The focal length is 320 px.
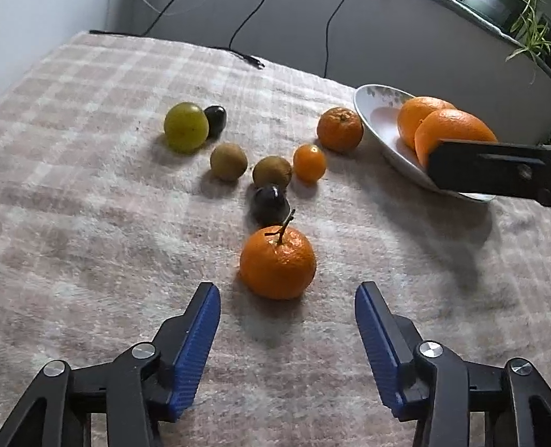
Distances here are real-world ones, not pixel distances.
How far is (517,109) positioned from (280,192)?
2.931 feet

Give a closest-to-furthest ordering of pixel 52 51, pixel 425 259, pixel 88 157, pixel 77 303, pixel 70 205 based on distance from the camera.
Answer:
pixel 77 303, pixel 70 205, pixel 88 157, pixel 425 259, pixel 52 51

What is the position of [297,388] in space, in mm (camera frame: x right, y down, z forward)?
(10, 76, 133)

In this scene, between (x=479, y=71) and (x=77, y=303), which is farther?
(x=479, y=71)

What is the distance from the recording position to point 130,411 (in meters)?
0.057

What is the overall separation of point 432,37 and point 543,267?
0.540 metres

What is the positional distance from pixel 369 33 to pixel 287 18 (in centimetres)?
17.4

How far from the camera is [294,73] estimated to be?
0.361 metres

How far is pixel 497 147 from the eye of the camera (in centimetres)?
9.0

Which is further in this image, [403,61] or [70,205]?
[403,61]

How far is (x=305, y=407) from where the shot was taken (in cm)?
12.7

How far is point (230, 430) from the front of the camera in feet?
0.369

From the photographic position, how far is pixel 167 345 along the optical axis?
8.2cm

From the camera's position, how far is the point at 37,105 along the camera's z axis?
19.8cm

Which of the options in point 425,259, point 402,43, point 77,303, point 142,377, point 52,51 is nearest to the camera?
point 142,377

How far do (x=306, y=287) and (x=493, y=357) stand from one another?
15.0cm

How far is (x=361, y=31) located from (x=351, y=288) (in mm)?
584

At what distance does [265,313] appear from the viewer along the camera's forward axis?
154 mm

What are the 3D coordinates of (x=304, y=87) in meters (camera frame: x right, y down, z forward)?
(0.032, -0.156, 0.341)

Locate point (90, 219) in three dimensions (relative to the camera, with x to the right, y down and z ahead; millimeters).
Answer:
(-103, -1, 156)

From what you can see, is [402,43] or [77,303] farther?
[402,43]

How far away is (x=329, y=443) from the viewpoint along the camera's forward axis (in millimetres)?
117
